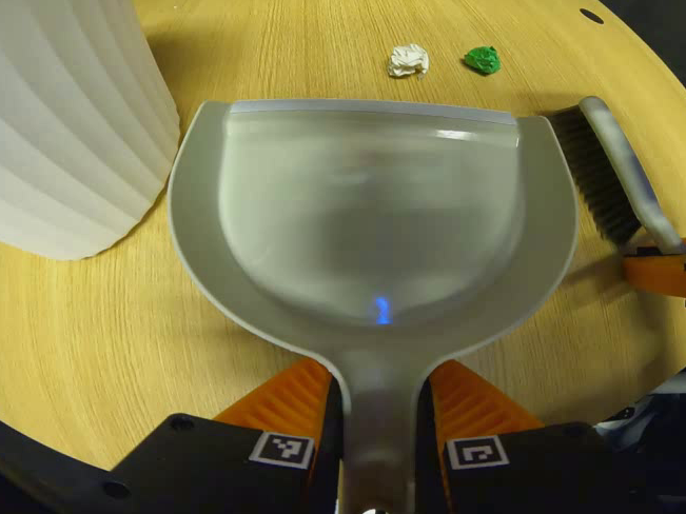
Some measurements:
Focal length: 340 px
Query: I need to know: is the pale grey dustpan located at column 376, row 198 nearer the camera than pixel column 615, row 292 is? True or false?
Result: true
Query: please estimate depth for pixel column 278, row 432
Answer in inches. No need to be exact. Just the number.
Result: 3
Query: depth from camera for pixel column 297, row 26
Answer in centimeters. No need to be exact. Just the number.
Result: 26
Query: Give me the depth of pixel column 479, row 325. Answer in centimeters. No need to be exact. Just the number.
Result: 13
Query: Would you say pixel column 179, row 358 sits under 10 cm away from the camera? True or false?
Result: false
